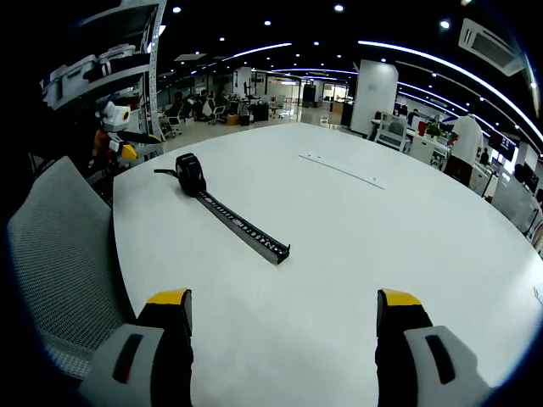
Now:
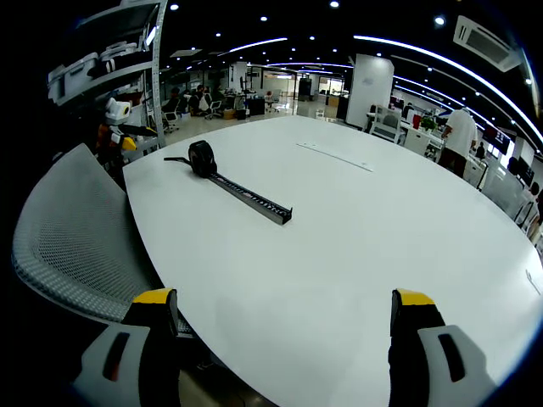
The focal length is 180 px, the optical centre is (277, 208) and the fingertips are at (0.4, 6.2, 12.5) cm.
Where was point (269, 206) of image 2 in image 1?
[262, 239]
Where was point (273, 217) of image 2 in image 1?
[267, 254]
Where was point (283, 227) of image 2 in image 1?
[278, 268]
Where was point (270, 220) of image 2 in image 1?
[263, 257]
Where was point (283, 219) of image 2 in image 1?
[279, 258]
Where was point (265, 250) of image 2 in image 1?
[254, 298]
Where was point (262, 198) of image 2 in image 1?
[254, 228]
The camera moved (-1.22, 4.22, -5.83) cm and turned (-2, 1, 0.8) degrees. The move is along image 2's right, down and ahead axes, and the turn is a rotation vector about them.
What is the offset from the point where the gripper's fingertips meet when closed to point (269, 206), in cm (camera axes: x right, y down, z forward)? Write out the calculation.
Match in image 1: (262, 239)
Lens distortion: small
Corrected for the turn = (262, 239) rotated by (2, -1, -0.8) degrees = (259, 233)
Parallax in y = 233 − 206 = 27 px
Pixels from centre = 233 − 208 = 25 px
Depth = (focal length × move down − pixels from centre × move ahead) / parallax = (180 × 4.22 − 25 × (-5.83)) / 27 = (759.6 − (-145.75)) / 27 = 905.35 / 27 = 33.5 cm
Right of the camera = (x − centre x) × depth / focal length = (269 − 277) × 33.5 / 180 = -1.5 cm
Down from the camera = (y − centre y) × depth / focal length = (206 − 208) × 33.5 / 180 = -0.4 cm
Offset = (right, down, depth) − fingertips = (-1.5, -0.4, 33.5) − (0.4, 6.2, 12.5) = (-1.9, -6.6, 21.0) cm
If I closed now, would that point be between the fingertips? no
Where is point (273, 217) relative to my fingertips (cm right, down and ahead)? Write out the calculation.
Match in image 1: (267, 254)
Lens distortion: small
Corrected for the turn = (267, 254) rotated by (2, -1, -0.8) degrees = (265, 248)
Parallax in y = 248 − 217 = 31 px
Pixels from centre = 248 − 208 = 40 px
Depth = (focal length × move down − pixels from centre × move ahead) / parallax = (180 × 4.22 − 40 × (-5.83)) / 31 = (759.6 − (-233.2)) / 31 = 992.8 / 31 = 32.0 cm
Right of the camera = (x − centre x) × depth / focal length = (273 − 277) × 32.0 / 180 = -0.7 cm
Down from the camera = (y − centre y) × depth / focal length = (217 − 208) × 32.0 / 180 = 1.6 cm
Offset = (right, down, depth) − fingertips = (-0.7, 1.6, 32.0) − (0.4, 6.2, 12.5) = (-1.1, -4.6, 19.5) cm
If I closed now, would that point be between the fingertips? no
